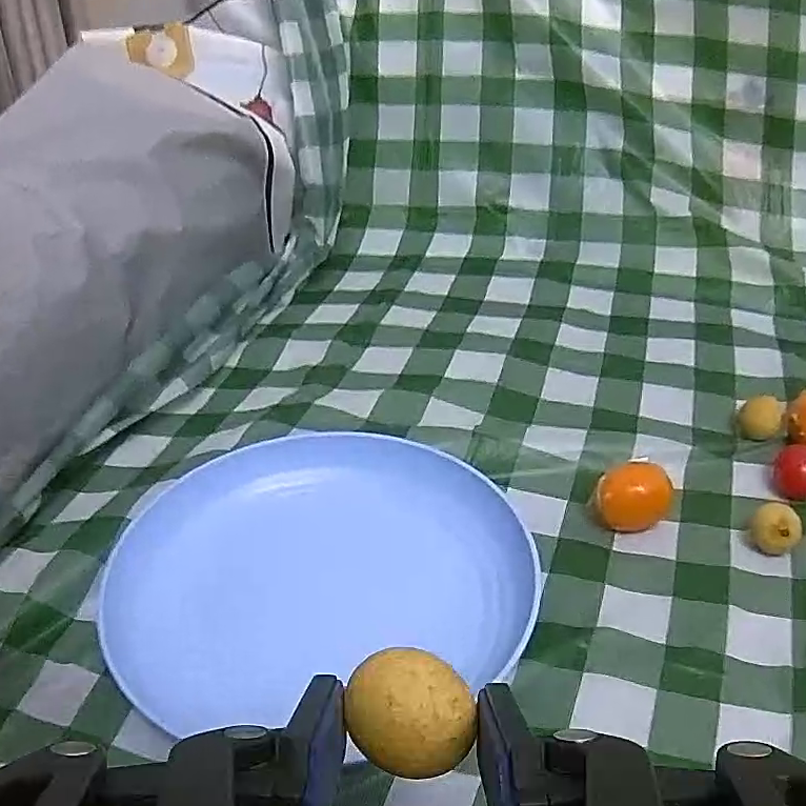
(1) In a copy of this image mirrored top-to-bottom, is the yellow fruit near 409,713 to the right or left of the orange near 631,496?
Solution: Left.
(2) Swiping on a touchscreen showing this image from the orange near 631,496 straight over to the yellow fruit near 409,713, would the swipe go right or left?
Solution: Left.
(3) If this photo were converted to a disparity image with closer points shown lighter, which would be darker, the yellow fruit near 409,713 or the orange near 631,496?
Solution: The orange.
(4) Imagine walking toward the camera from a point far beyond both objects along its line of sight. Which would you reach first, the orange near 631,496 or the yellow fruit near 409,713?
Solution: The orange.
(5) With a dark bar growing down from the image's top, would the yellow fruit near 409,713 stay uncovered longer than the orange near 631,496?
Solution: Yes.
